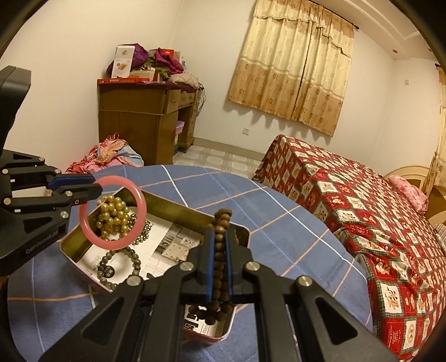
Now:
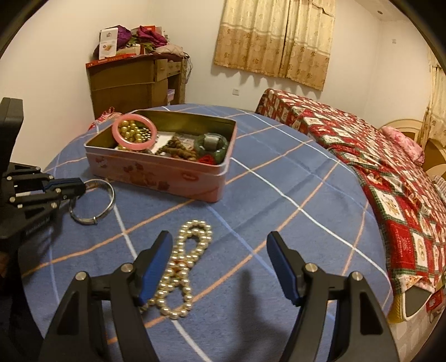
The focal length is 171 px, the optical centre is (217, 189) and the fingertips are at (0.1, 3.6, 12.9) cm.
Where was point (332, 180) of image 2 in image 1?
[341, 296]
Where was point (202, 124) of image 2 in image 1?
[207, 219]
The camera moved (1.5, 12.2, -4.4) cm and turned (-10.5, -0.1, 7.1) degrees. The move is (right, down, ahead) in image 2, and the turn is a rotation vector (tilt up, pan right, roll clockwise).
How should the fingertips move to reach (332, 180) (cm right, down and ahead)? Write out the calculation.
Match in image 1: (341, 296)
Lens distortion: too large to triangulate
Estimated depth ≈ 24.6 cm
Right of the camera ≈ 19.9 cm
Down from the camera ≈ -1.6 cm
Offset = (right, down, depth) − fingertips = (19.9, -1.6, 24.6) − (0.1, 3.6, 12.9) = (19.8, -5.2, 11.7) cm
Is that point where the fingertips would close? no
